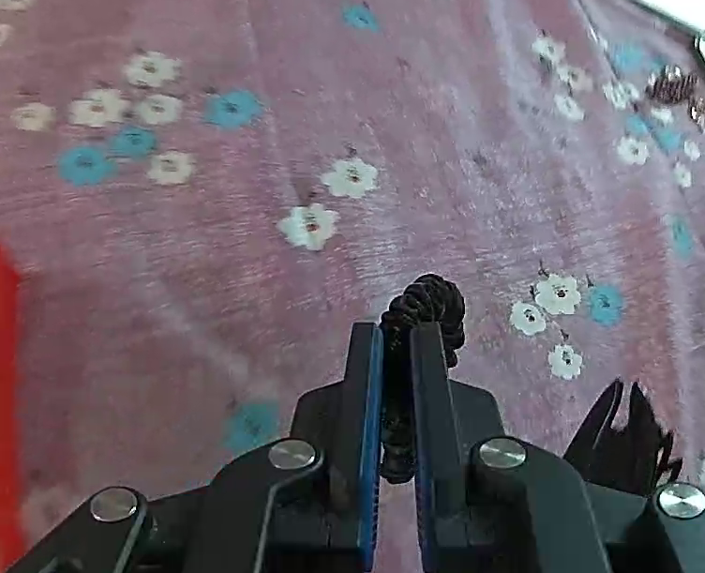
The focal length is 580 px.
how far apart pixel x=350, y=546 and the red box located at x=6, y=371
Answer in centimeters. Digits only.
17.9
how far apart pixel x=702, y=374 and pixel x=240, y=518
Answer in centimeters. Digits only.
30.3
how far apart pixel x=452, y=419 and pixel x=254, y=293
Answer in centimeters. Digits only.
16.6
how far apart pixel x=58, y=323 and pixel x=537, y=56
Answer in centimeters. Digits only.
32.5
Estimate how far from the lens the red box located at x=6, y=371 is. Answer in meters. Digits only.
0.192
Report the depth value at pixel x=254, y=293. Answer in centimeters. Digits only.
24.6
